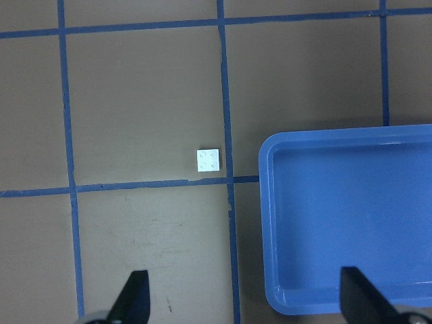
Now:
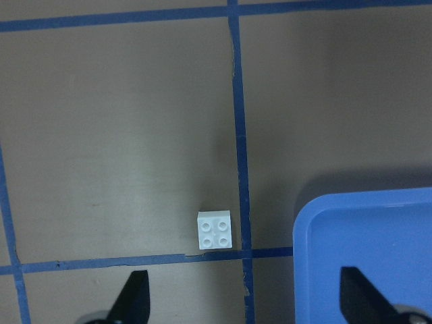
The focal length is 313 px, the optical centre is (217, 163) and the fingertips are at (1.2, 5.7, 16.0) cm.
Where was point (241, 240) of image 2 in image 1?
[226, 170]
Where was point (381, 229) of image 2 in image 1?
[321, 161]
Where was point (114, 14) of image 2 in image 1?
[147, 23]
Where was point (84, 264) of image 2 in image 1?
[119, 186]
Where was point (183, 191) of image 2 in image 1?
[187, 136]
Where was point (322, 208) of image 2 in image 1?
[278, 141]
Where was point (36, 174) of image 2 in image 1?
[91, 124]
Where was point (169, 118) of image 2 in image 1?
[178, 88]
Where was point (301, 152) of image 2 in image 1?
[267, 110]
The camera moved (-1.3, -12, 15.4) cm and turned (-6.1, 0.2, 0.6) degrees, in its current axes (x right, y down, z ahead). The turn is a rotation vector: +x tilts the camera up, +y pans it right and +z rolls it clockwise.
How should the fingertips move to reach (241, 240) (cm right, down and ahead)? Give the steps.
In image 1: (226, 170)
Lens distortion: small
With the camera's turn undone = (226, 170) rotated by (6.1, -0.2, -0.6) degrees = (225, 137)
Shift in y = 137 - 240 = -103 px
Pixels from centre = 137 - 163 = -26 px
Depth = (focal length * move down - pixels from centre * move ahead) / shift = (313 * (-12) - (-26) * 15.4) / (-103) = (-3756 - (-400.4)) / (-103) = -3355.6 / (-103) = 32.6 cm
Right of the camera = (x - centre x) * depth / focal length = (241 - 217) * 32.6 / 313 = 2.5 cm
Down from the camera = (y - centre y) * depth / focal length = (240 - 163) * 32.6 / 313 = 8.0 cm
Offset = (right, down, depth) - fingertips = (2.5, 8.0, 32.6) - (1.2, 5.7, 16.0) = (1.3, 2.3, 16.6) cm
Between the fingers? no
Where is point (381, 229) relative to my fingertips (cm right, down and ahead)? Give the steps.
In image 1: (321, 161)
Lens distortion: small
With the camera's turn undone = (321, 161) rotated by (6.1, -0.2, -0.6) degrees = (320, 126)
Shift in y = 126 - 229 = -103 px
Pixels from centre = 126 - 163 = -37 px
Depth = (focal length * move down - pixels from centre * move ahead) / shift = (313 * (-12) - (-37) * 15.4) / (-103) = (-3756 - (-569.8)) / (-103) = -3186.2 / (-103) = 30.9 cm
Right of the camera = (x - centre x) * depth / focal length = (381 - 217) * 30.9 / 313 = 16.2 cm
Down from the camera = (y - centre y) * depth / focal length = (229 - 163) * 30.9 / 313 = 6.5 cm
Offset = (right, down, depth) - fingertips = (16.2, 6.5, 30.9) - (1.2, 5.7, 16.0) = (15.0, 0.8, 14.9) cm
Between the fingers? no
